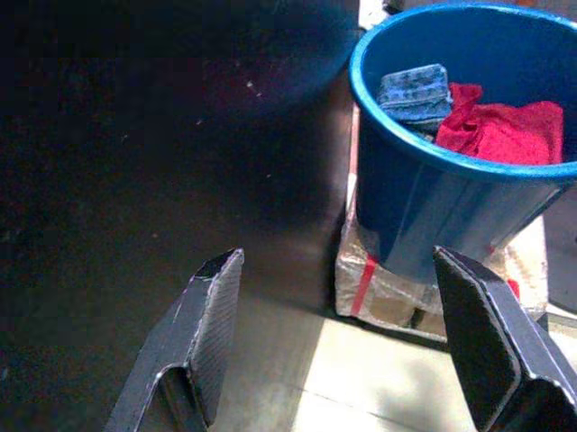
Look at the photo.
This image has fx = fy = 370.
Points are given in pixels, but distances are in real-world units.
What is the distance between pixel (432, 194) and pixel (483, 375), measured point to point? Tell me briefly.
The estimated distance from pixel (483, 375) to pixel (432, 194) is 32.3 cm.
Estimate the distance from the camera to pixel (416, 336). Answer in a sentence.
Seen from the camera, pixel (416, 336) lies at a depth of 73.3 cm.
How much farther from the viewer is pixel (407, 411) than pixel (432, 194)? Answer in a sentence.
With pixel (432, 194) set to zero depth, pixel (407, 411) sits at 27.9 cm.
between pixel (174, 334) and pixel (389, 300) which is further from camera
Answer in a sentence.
Of pixel (174, 334) and pixel (389, 300), the more distant from the viewpoint is pixel (389, 300).
